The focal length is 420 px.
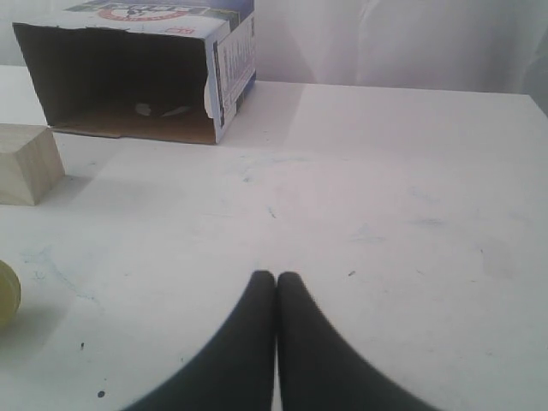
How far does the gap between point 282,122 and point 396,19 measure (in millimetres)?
302

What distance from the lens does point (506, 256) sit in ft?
1.235

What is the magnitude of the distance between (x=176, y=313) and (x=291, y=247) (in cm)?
11.7

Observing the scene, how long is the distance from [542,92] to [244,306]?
852mm

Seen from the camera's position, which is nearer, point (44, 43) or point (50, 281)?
point (50, 281)

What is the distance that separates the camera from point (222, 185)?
0.477 m

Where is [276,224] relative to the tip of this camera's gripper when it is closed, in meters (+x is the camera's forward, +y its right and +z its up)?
(0.297, 0.004, -0.004)

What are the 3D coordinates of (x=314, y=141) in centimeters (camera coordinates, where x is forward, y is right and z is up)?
(56.3, 5.5, 6.2)

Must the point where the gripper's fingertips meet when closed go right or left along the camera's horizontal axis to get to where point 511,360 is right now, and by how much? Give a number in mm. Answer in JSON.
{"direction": "right", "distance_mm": 163}

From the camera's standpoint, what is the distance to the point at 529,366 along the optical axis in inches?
11.32

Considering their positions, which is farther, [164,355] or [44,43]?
[44,43]

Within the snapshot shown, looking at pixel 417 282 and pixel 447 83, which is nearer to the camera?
pixel 417 282

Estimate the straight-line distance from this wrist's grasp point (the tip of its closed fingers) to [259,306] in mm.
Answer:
29

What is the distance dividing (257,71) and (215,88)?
32.5cm

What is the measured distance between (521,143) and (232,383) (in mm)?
592

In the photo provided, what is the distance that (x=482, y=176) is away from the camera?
1.593ft

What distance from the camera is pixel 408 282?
1.154ft

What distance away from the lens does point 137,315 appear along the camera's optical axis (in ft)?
1.075

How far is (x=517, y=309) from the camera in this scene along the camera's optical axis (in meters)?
0.327

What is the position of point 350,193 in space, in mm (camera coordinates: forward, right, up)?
(461, 84, -5)

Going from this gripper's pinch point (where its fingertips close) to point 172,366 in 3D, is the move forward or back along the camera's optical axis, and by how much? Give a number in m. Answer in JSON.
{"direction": "forward", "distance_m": 0.171}

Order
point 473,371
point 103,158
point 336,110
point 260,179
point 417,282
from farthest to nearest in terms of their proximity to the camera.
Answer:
point 336,110, point 103,158, point 260,179, point 417,282, point 473,371

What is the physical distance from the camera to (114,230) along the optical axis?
0.414 metres

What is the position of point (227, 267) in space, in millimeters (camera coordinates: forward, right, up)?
(369, -40, -69)

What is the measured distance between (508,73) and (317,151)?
0.446 meters

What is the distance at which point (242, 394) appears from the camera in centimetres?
6.1

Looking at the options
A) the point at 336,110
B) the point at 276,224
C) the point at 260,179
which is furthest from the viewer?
the point at 336,110
